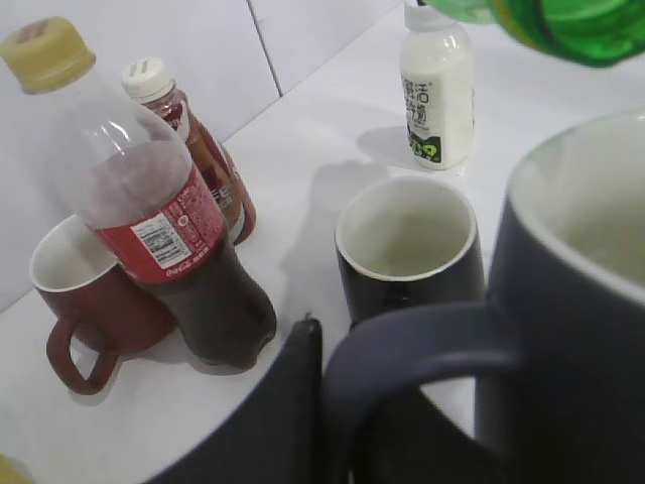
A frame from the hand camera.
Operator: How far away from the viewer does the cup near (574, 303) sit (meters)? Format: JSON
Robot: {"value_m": 0.071}
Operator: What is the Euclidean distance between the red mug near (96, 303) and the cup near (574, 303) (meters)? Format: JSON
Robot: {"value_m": 0.312}
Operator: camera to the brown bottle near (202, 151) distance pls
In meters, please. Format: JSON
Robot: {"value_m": 0.375}
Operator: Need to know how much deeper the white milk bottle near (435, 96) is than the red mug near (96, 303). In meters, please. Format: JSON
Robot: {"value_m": 0.072}
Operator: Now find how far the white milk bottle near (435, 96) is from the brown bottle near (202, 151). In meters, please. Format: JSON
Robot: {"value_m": 0.188}
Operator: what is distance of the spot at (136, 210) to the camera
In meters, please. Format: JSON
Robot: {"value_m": 0.233}
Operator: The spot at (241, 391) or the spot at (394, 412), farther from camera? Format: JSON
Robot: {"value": "spot at (241, 391)"}
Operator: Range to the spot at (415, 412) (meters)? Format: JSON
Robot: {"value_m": 0.078}
